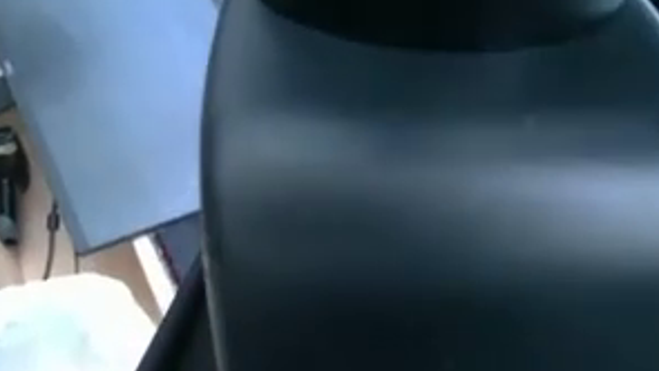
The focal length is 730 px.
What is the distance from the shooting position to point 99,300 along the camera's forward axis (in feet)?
2.078

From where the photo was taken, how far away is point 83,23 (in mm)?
1015

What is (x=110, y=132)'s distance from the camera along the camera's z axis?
0.944 metres

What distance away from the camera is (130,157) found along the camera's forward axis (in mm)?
932

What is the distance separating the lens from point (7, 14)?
994mm

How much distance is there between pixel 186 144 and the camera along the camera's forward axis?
0.957 meters

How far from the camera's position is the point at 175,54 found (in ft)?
3.363

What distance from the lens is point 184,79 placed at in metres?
1.009
